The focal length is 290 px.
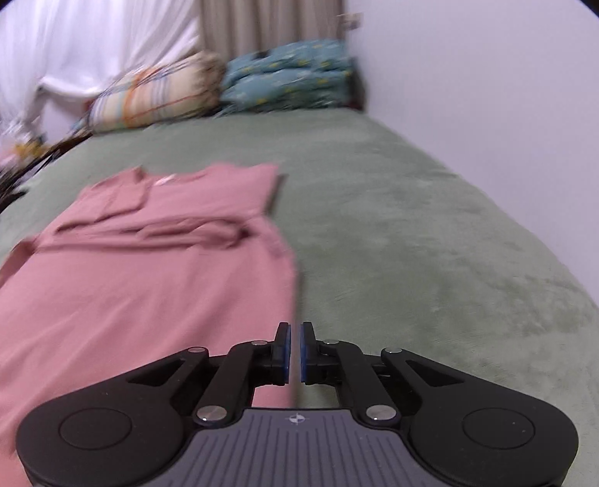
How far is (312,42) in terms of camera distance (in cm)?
120.6

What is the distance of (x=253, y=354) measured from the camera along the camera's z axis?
87 mm

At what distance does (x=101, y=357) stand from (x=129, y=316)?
0.046 meters

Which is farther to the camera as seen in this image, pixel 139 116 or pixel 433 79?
pixel 139 116

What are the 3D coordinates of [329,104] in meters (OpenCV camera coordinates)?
(0.138, -0.650, 1.232)

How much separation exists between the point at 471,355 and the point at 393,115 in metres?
0.959

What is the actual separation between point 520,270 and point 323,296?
26.2 centimetres

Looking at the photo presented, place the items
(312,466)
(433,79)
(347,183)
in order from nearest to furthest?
1. (312,466)
2. (347,183)
3. (433,79)

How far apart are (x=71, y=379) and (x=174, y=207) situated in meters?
0.244

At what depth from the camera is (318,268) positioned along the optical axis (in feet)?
0.946

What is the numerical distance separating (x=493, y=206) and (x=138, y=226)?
1.842ft

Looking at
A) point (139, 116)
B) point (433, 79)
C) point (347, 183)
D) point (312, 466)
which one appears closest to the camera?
point (312, 466)

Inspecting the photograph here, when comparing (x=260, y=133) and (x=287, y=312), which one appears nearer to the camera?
(x=287, y=312)

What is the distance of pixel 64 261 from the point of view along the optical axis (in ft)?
0.862

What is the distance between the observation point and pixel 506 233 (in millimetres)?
360

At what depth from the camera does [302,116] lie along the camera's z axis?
1052 mm

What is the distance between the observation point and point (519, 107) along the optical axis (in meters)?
0.369

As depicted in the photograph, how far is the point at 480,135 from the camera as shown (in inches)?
19.80

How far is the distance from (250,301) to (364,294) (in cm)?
10.3

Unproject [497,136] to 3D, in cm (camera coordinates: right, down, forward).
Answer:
(39.5, -22.2, 45.0)

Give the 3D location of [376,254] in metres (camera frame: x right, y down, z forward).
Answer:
(0.085, 0.012, 0.310)

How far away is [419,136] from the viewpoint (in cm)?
78.6

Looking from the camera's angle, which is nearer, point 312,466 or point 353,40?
point 312,466
